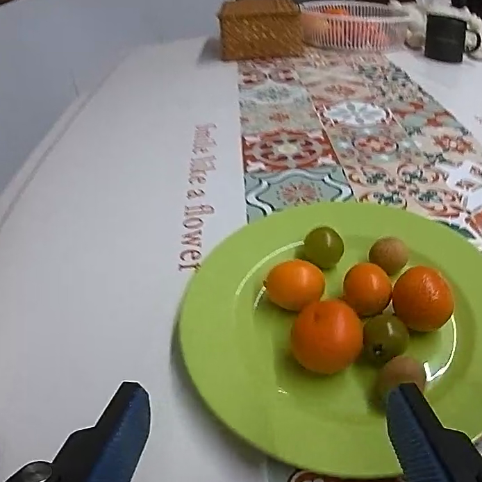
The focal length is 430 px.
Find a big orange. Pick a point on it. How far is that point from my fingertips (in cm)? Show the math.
Where the fingertips would meet: pixel (267, 391), depth ≈ 13.1 cm
Big orange: pixel (327, 336), depth ≈ 22.5 cm
Forward = object depth - fingertip depth = 22.5 - 13.1 = 9.4 cm
Right of the fingertips ≈ 3.2 cm
Down from the fingertips ≈ -0.5 cm
Straight-line distance = √(forward² + right² + down²) = √(9.4² + 3.2² + (-0.5)²) = 9.9 cm
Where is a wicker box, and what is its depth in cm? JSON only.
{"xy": [263, 28], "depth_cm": 68.9}
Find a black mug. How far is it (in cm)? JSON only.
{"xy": [445, 37], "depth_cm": 68.4}
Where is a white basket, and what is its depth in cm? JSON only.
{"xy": [353, 23], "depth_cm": 70.6}
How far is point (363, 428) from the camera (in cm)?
20.7
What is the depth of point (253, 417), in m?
0.210
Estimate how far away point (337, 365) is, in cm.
22.9
